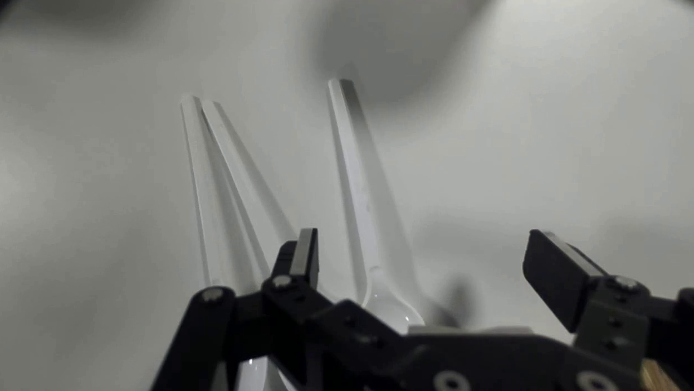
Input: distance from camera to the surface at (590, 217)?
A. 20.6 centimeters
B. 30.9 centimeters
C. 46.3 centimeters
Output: A
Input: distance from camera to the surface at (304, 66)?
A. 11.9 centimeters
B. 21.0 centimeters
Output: B
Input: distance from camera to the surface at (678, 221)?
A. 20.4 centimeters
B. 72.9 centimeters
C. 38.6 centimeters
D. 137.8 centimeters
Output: A
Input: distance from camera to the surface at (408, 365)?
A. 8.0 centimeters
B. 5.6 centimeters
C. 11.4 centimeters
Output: A
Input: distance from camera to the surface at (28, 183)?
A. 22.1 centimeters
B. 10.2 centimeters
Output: A
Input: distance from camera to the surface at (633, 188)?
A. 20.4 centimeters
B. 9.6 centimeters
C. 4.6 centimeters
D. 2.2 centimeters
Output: A
